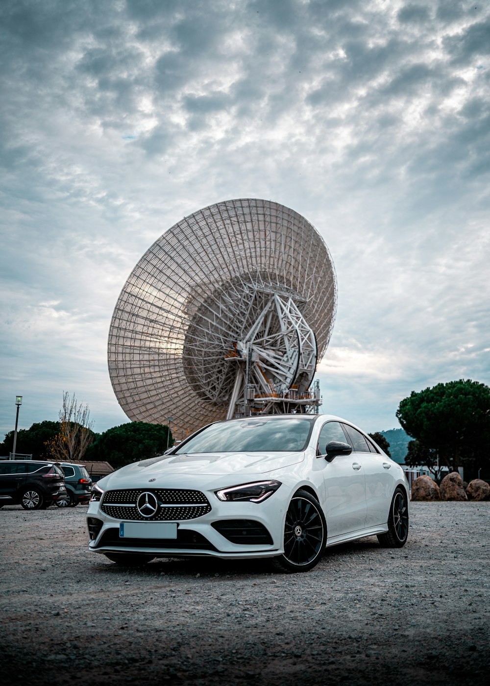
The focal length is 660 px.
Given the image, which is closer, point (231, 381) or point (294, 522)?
point (294, 522)

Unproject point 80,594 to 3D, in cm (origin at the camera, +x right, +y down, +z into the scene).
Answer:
(-120, 184, 484)

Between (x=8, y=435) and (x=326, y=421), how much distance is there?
3069 inches

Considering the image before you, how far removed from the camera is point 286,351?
37438mm

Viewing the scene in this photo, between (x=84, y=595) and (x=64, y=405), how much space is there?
49.6 meters

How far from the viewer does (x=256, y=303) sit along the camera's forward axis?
37.8 meters

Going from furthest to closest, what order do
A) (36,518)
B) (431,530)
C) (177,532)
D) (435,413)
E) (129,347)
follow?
1. (435,413)
2. (129,347)
3. (36,518)
4. (431,530)
5. (177,532)

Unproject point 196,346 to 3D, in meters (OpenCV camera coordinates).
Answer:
(-2.80, 0.21, 38.03)

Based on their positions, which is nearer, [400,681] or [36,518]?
[400,681]

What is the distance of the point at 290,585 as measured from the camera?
5219 millimetres

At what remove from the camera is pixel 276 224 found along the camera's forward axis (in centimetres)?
3700

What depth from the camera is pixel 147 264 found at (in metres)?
35.3

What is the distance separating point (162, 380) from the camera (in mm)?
38844

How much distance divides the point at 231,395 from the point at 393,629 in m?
37.7

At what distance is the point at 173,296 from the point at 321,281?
377 inches

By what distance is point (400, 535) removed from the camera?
324 inches

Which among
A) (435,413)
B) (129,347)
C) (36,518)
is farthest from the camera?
(435,413)

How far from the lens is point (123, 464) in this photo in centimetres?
6309

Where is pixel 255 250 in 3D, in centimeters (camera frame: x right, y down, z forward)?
(58, -515, 3681)

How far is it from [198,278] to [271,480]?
99.4ft

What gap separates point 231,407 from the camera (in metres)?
38.9

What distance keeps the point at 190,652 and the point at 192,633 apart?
37 cm

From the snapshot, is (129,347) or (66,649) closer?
(66,649)
